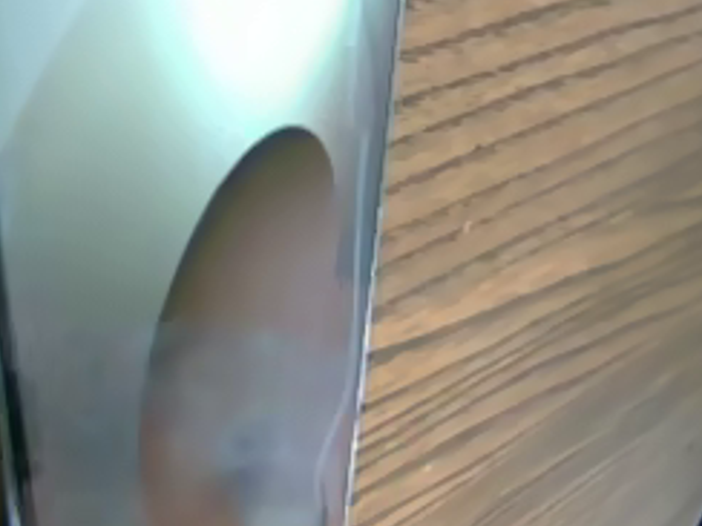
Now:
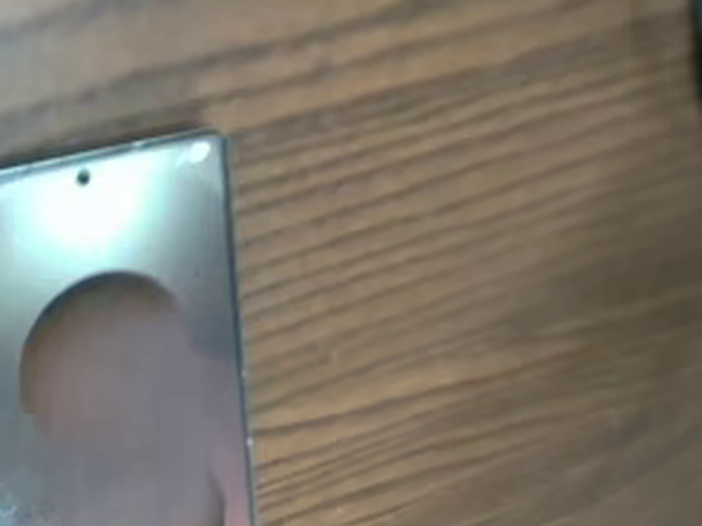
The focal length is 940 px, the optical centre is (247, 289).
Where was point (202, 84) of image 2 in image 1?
out of view
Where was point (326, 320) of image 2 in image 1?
[466, 168]
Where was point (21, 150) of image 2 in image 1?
out of view
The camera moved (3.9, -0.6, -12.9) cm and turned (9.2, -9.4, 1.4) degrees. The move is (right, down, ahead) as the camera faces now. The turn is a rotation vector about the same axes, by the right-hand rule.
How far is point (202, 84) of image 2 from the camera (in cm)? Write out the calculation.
Match in image 1: out of view, so can't triangulate
Depth ~ 23.4 cm
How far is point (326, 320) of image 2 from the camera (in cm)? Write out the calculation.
Match in image 1: (466, 168)
Lens distortion: small
Without the rotation = (466, 168) rotated by (-9.2, 9.4, -1.4) degrees = (633, 310)
Disparity in x = 633 - 326 = 307 px
Pixels from centre = 633 - 247 = 386 px
Depth = (focal length * move right - pixels from centre * move ahead) / disparity = (940 * 3.9 - 386 * (-12.9)) / 307 = (3666 - (-4979.4)) / 307 = 8645.4 / 307 = 28.2 cm
